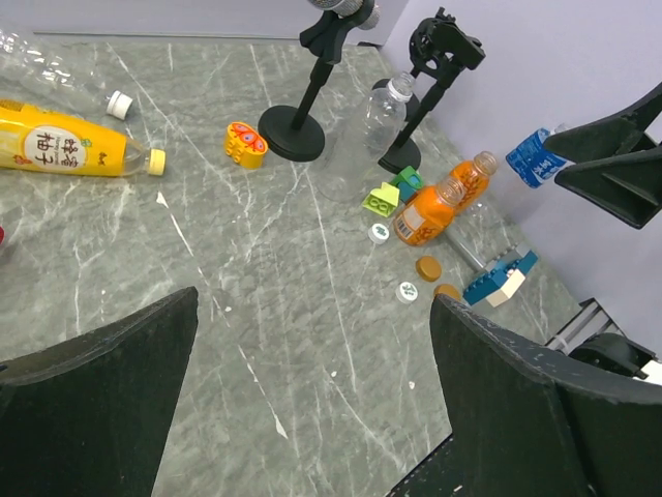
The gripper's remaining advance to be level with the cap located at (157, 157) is 30 cm.
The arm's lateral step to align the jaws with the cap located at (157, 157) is 20 cm left.
